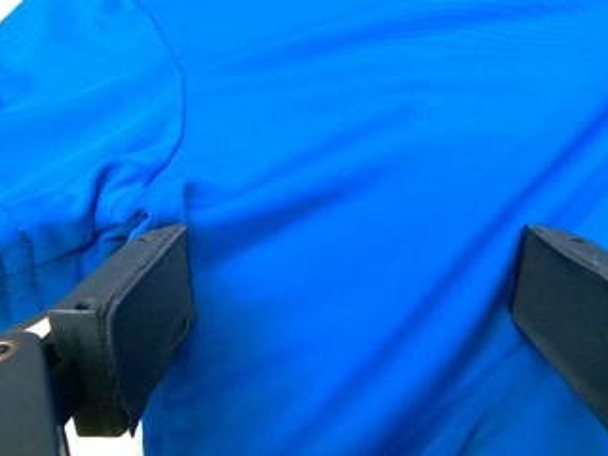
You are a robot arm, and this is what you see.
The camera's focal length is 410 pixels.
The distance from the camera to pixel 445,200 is 4.0 inches.
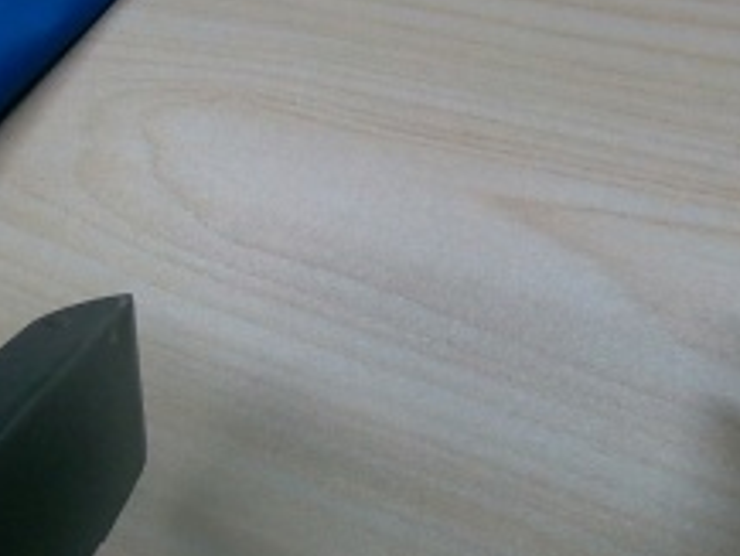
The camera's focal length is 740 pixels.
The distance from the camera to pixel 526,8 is 5.9 inches.
